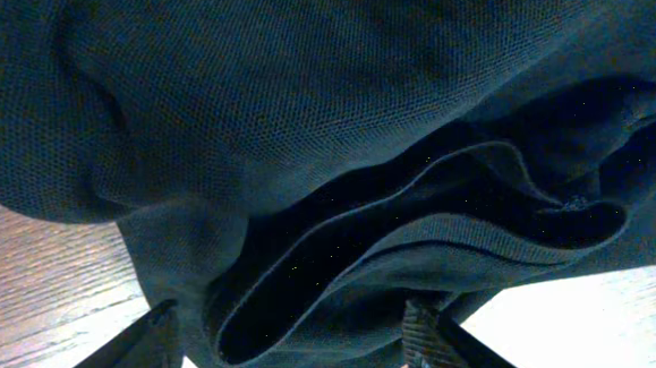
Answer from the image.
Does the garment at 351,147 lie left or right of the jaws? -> right
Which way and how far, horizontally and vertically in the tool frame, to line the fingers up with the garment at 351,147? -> 1.4 centimetres to the right, 4.2 centimetres up
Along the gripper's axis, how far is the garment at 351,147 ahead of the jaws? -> 1.2 centimetres
